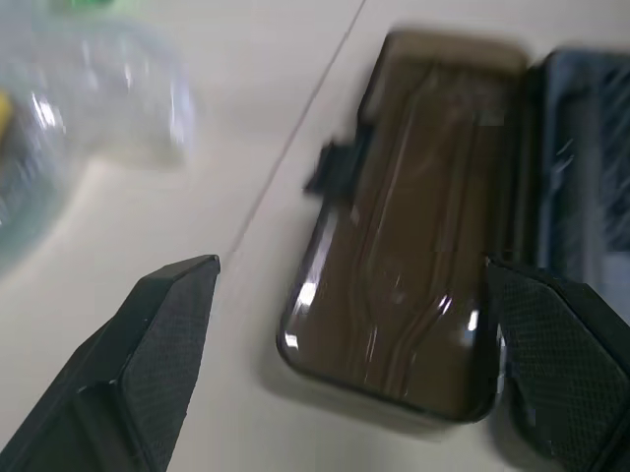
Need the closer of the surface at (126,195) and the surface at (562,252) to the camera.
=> surface at (562,252)
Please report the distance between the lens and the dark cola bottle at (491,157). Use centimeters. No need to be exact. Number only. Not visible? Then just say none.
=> none
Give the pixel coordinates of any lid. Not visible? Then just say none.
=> (413,265)
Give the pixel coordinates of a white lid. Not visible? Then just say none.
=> none
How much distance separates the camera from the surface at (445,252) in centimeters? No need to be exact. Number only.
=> 17
